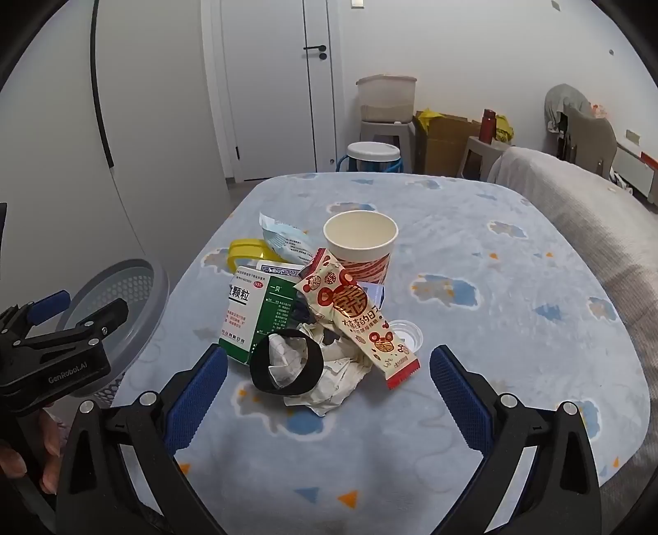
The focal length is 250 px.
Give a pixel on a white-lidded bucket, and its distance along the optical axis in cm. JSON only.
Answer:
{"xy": [373, 157], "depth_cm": 102.8}

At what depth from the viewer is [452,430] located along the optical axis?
0.157 m

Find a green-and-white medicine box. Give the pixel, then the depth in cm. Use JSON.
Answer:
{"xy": [259, 313], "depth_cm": 19.6}

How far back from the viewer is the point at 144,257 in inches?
13.22

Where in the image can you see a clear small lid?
(405, 333)

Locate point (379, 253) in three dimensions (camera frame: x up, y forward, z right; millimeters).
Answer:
(20, 220, 44)

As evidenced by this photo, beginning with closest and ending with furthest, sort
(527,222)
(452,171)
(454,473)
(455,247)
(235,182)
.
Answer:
(454,473) < (455,247) < (527,222) < (452,171) < (235,182)

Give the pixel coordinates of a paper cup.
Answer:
(361, 243)

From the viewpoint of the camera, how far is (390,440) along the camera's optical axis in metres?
0.159

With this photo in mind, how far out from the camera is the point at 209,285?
30.6 cm

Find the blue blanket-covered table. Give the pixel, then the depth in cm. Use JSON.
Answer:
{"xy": [494, 329], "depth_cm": 22.6}

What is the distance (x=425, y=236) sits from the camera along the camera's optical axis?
1.184ft

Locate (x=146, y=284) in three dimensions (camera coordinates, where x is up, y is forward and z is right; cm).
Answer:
(-1.5, 37.1, -33.1)

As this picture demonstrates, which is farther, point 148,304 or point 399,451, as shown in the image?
point 148,304

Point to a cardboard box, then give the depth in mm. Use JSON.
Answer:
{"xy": [444, 140], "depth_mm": 1205}

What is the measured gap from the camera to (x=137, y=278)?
365mm

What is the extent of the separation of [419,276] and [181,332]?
0.954 ft

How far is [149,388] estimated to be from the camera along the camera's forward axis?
0.191m

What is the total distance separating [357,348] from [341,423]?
0.204 ft

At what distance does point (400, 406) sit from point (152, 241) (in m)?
0.723

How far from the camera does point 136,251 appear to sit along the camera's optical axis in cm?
52.7

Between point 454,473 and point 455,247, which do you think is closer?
point 454,473

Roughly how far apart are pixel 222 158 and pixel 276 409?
6.514ft
